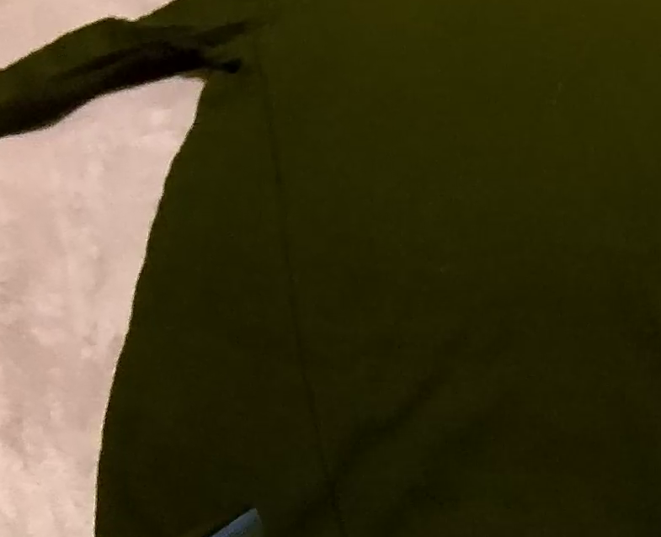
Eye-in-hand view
Operator: From the surface at <317, 271>, how far is the black long-sleeved shirt near <526, 240>?
Robot: 9.0 cm
Operator: Give an estimate of the distance between the surface at <393, 96> and the surface at <605, 200>.
Robot: 12.6 cm
Operator: Compare the depth of the surface at <393, 96> and the surface at <605, 200>; which is closer to the camera?
Robot: The surface at <605, 200>
